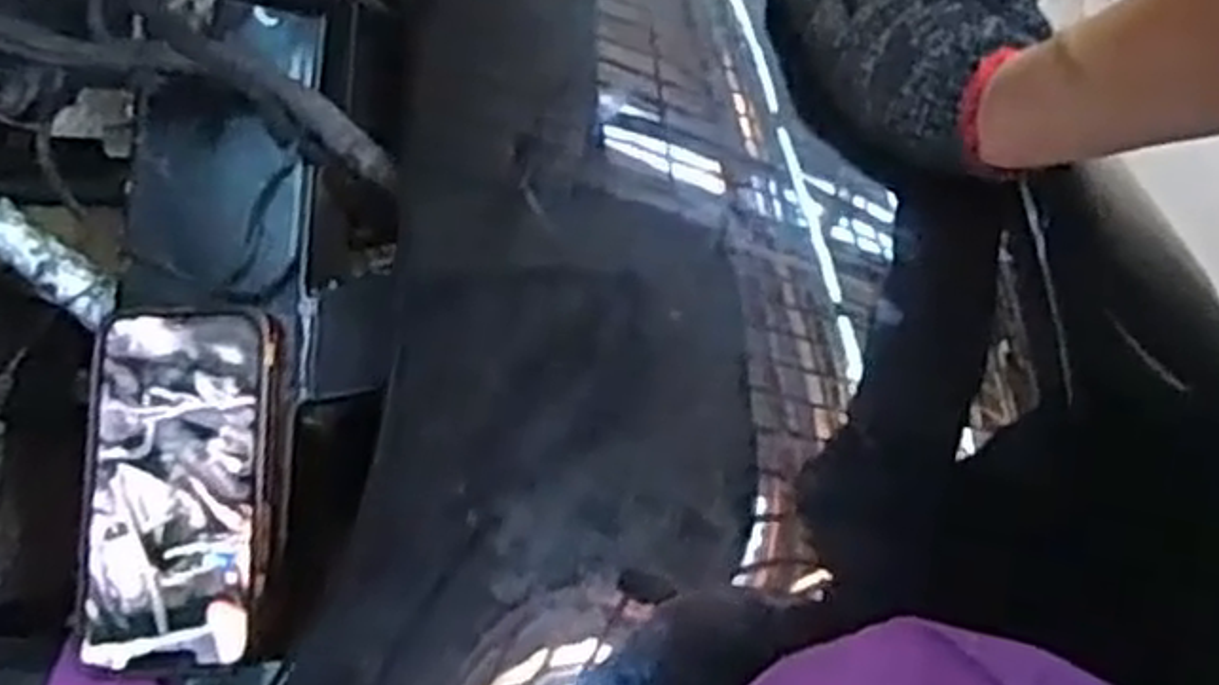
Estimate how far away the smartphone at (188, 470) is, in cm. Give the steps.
Edges: (191, 313), (173, 663)
Physical size across the line of sight: about 14.5 cm
Size in the image = sqrt((191 - 173)^2 + (663 - 313)^2) = 350 px
Focal length: about 1270 px
Depth = focal length * physical size / size in the image = 1270 * 14.5 / 350 = 52.6 cm
